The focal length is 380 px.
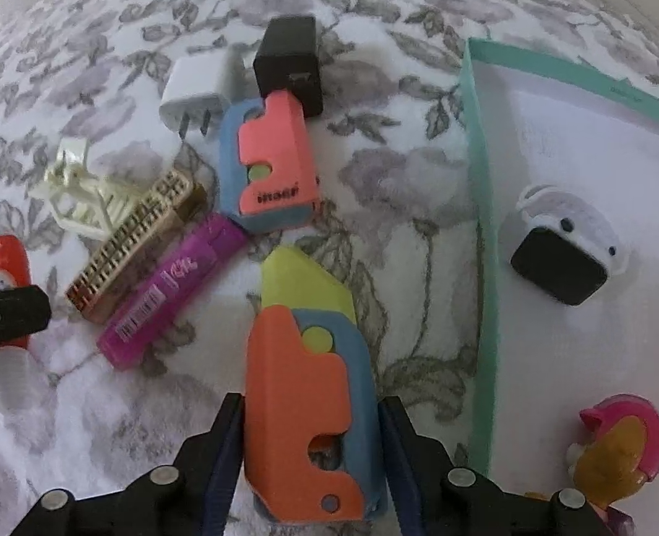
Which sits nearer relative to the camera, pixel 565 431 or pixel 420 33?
pixel 565 431

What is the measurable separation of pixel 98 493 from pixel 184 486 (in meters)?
0.096

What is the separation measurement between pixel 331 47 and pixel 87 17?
31.7 cm

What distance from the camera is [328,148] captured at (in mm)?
178

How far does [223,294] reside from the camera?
0.151 metres

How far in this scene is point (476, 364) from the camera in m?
0.134

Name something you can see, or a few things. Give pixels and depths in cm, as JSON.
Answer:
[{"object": "smartwatch", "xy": [559, 259], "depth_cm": 12.2}, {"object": "teal-rimmed white tray", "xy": [484, 240], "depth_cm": 13.2}]

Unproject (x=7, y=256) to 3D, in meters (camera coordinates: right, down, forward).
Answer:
(-0.127, -0.008, 0.111)

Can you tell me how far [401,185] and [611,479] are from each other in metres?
0.144

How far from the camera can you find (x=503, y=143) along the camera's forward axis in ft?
0.562

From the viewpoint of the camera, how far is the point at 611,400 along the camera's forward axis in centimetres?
10.2

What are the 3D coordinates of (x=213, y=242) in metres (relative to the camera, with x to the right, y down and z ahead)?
(-0.047, -0.011, 0.150)

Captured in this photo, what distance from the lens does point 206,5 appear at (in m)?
0.254

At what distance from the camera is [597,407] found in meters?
0.105

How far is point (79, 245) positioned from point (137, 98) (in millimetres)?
108

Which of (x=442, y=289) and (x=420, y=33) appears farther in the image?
(x=420, y=33)

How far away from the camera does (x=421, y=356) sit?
13.7cm

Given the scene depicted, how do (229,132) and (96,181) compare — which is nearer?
(96,181)
